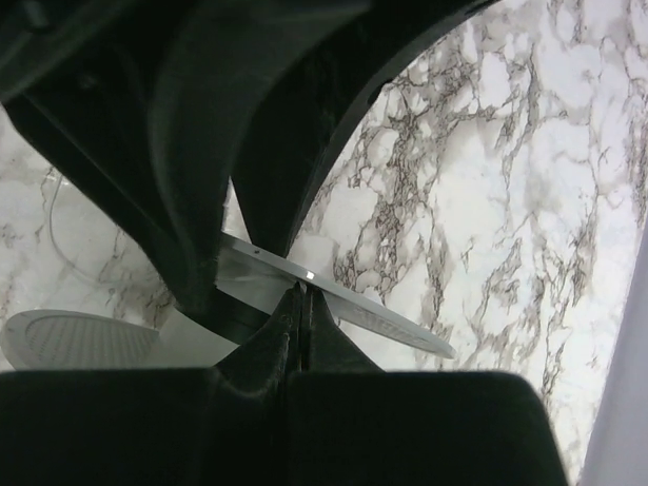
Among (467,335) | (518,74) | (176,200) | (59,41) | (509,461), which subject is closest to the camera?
(509,461)

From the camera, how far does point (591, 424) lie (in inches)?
17.26

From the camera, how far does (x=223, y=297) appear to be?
7.05 inches

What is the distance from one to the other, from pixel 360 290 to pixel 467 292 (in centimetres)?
11.0

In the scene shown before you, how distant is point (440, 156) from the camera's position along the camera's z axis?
1.260 feet

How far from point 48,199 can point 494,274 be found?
377 mm

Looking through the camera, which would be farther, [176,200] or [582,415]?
[582,415]

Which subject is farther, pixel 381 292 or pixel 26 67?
pixel 381 292

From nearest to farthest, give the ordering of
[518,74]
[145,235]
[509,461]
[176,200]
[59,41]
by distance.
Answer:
[509,461] → [59,41] → [176,200] → [145,235] → [518,74]

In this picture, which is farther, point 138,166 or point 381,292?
point 381,292

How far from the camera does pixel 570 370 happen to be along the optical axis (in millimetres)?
430

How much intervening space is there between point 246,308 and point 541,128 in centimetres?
39.0

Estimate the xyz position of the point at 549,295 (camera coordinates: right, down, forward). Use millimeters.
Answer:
(232, 54, 424)

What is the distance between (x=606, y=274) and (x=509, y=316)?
5.69 inches

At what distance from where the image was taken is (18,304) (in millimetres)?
267

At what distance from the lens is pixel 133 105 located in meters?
0.092

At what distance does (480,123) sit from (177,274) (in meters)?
0.361

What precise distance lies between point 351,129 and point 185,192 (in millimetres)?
56

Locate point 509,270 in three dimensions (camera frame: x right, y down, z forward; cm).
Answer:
(18.3, 2.7, 40.7)

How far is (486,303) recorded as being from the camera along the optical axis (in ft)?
1.299

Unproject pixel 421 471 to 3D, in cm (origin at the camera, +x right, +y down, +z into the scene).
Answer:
(0.7, 1.6, 2.9)

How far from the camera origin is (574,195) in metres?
0.441

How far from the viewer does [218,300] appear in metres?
0.180
